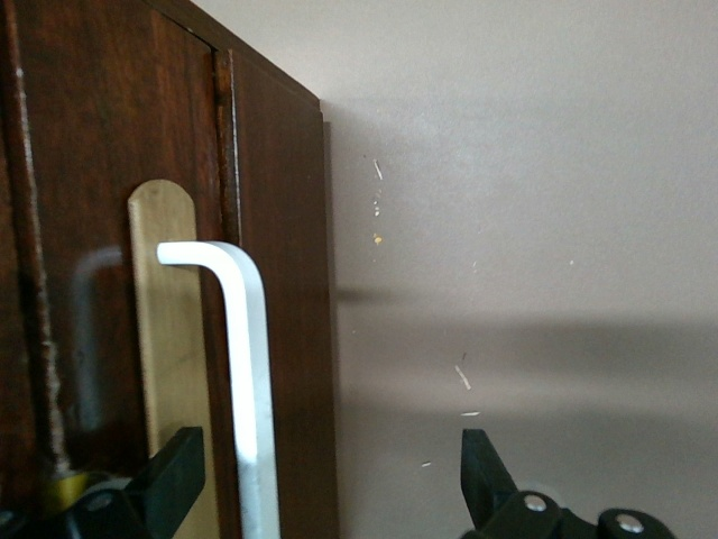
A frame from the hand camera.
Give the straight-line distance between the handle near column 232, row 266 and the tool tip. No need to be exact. 8cm
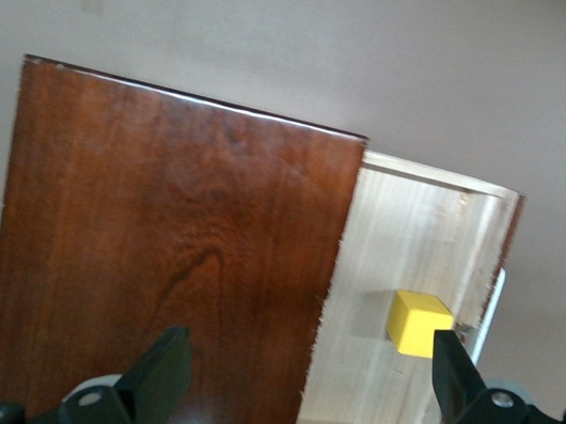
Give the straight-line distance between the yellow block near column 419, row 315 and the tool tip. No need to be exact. 27cm
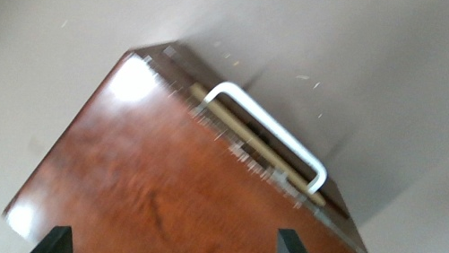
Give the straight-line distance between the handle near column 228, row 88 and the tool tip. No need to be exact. 24cm
